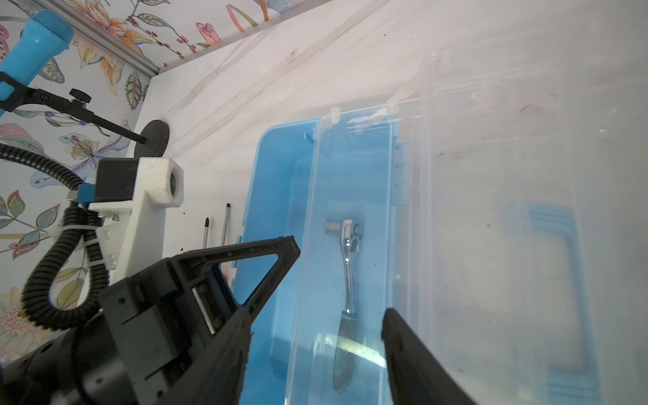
Between the surface at <578, 120> and the surface at <244, 363>, what's the distance in centimetres? Just the number.
29.2
depth of the surface at <127, 33>
Report lengths in centimetres. Just the number.
54.4
Distance of the surface at <578, 120> from the lens in centimetres? Just the number.
19.9
How far back from the lens is the surface at <268, 357> in centimetres? Just the number.
27.2
Need the closer of the surface at <244, 363> and the surface at <150, 126> to the camera.
surface at <244, 363>
